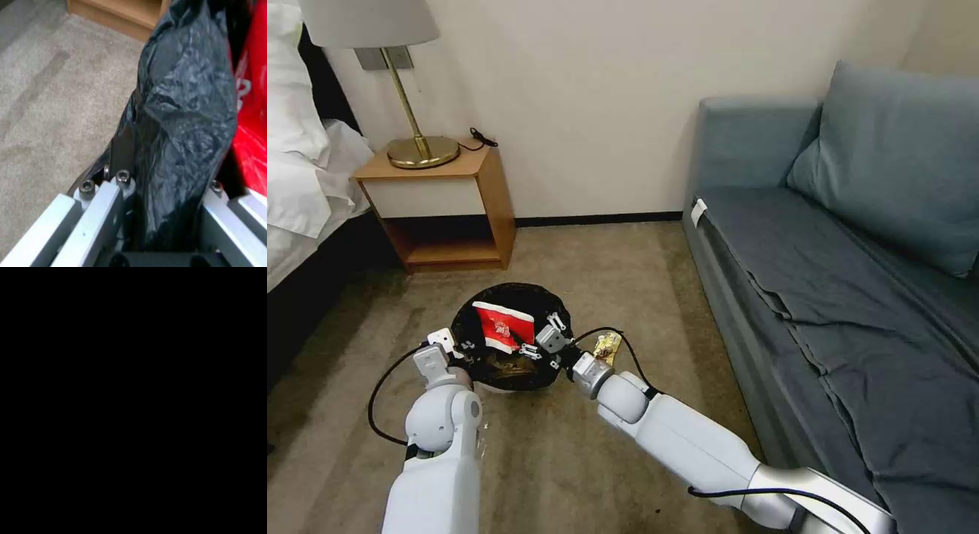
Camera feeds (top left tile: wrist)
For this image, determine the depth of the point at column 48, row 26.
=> 68.2 cm.
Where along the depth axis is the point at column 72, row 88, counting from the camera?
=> 54.8 cm.
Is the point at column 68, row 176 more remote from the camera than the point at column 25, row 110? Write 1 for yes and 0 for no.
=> 0
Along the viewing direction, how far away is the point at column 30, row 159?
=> 41.6 cm.
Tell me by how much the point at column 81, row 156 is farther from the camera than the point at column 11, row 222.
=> 9.7 cm.
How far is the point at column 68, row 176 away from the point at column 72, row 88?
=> 22.7 cm.
